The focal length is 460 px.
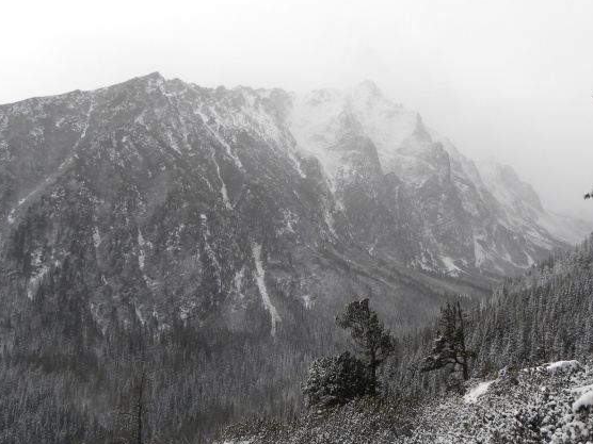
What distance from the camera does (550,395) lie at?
1354 cm

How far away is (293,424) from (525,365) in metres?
14.5

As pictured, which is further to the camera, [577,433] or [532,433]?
[532,433]

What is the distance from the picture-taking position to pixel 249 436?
99.9 feet

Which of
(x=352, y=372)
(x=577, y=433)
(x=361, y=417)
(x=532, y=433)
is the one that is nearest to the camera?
(x=577, y=433)

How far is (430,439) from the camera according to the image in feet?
54.9

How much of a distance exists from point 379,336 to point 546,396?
67.6ft

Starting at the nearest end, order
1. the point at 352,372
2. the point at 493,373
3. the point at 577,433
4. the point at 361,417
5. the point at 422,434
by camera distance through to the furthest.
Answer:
1. the point at 577,433
2. the point at 422,434
3. the point at 361,417
4. the point at 493,373
5. the point at 352,372

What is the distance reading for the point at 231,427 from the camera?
3425 cm

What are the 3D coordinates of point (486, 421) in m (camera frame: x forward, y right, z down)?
(14.75, 6.41, 6.71)

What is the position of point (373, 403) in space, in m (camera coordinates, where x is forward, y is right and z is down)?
(24.70, 4.30, 10.04)

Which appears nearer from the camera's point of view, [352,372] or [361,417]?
[361,417]

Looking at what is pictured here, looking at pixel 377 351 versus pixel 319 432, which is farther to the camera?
pixel 377 351

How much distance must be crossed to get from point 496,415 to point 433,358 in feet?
60.3

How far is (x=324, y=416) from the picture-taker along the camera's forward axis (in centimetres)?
2882

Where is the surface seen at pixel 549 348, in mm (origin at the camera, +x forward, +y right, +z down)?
(73722, 42748, 21410)

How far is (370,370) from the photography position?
35.9 meters

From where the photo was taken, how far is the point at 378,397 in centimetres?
2916

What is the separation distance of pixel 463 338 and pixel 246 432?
16496 mm

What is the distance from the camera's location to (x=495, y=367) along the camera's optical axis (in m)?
34.6

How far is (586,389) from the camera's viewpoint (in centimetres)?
570

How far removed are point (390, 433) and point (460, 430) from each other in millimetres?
5796

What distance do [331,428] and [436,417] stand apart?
5170mm
